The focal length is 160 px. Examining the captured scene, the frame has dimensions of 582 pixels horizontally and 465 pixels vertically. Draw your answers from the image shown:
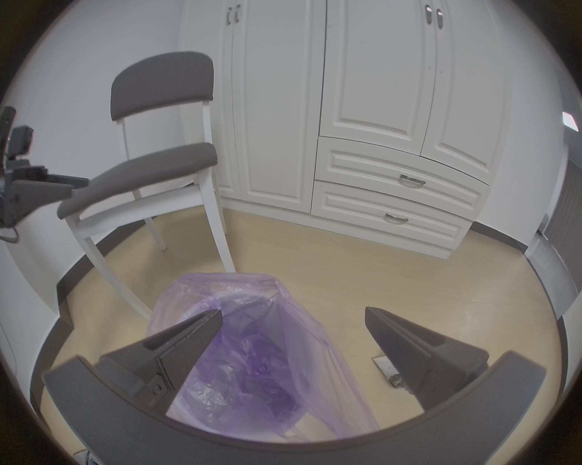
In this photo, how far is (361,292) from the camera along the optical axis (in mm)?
524

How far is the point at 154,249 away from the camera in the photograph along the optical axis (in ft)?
2.093

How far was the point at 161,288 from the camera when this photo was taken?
0.482 m

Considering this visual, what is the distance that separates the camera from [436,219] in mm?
552

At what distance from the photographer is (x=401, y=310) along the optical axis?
0.454 m

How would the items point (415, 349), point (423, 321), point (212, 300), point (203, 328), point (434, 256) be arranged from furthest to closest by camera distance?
1. point (434, 256)
2. point (423, 321)
3. point (212, 300)
4. point (203, 328)
5. point (415, 349)

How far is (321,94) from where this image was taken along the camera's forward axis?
455mm

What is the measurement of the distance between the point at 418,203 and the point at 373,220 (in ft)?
0.706

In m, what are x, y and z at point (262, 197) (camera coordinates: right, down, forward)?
(-0.154, -0.192, 0.822)

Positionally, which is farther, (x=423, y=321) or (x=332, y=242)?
(x=332, y=242)

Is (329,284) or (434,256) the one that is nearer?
(329,284)

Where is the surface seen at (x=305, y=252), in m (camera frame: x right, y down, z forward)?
(0.060, 0.083, 0.688)

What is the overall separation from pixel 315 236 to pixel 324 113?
21.34 inches

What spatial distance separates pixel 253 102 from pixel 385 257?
0.911 metres

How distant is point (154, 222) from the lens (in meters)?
0.835

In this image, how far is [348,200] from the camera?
2.196ft

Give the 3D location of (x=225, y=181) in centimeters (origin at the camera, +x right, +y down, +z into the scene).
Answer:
(-37.5, -29.4, 83.6)

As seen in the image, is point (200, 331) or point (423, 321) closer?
point (200, 331)

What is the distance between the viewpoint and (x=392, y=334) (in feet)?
0.204

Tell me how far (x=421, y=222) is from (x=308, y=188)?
21.46 inches

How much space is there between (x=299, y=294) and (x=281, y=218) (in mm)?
471

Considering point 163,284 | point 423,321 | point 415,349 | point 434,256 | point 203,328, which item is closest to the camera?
point 415,349

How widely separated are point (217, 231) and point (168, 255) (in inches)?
20.42
